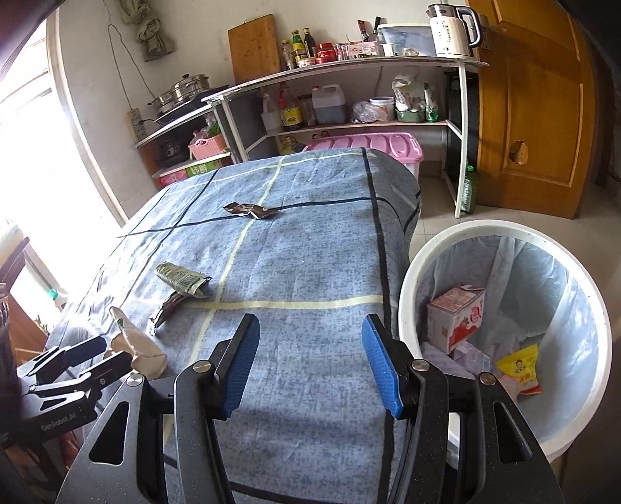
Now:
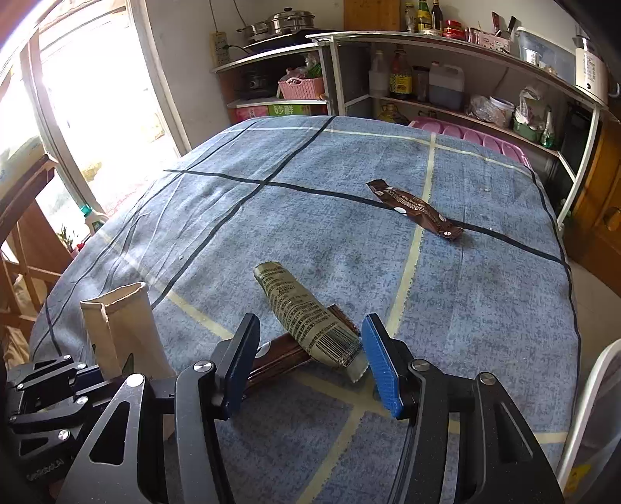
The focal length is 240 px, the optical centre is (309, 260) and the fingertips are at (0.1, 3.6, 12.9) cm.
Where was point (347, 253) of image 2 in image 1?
[210, 246]
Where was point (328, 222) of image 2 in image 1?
[203, 235]
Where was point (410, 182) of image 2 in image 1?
[254, 197]
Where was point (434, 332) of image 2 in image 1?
[248, 263]
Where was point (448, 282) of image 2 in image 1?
[260, 239]
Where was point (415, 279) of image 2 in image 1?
[242, 244]
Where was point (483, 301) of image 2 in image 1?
[282, 241]
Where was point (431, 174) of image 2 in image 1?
[270, 186]
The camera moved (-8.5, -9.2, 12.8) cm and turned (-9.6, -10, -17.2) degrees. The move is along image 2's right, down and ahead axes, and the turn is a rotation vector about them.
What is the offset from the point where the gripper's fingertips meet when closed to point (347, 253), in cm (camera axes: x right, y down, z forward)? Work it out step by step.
Match in image 1: (210, 246)
Lens distortion: too large to triangulate
Depth ~ 17.1 cm
Right of the camera = (x - centre x) * depth / focal length = (347 - 309) * 17.1 / 240 = 2.7 cm
Down from the camera = (y - centre y) * depth / focal length = (253 - 260) * 17.1 / 240 = -0.5 cm
Offset = (right, down, depth) - fingertips = (2.7, -0.5, 17.1) - (0.1, 3.6, 12.9) = (2.6, -4.1, 4.2) cm
Is that point where the fingertips would close? no
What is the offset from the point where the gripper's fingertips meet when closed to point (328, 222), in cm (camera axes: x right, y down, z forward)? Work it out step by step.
Match in image 1: (203, 235)
Lens distortion: too large to triangulate
Depth ~ 19.4 cm
Right of the camera = (x - centre x) * depth / focal length = (328 - 309) * 19.4 / 240 = 1.5 cm
Down from the camera = (y - centre y) * depth / focal length = (222 - 260) * 19.4 / 240 = -3.1 cm
Offset = (right, down, depth) - fingertips = (1.5, -3.1, 19.4) - (0.1, 3.6, 12.9) = (1.4, -6.7, 6.5) cm
Is that point where the fingertips would close? no
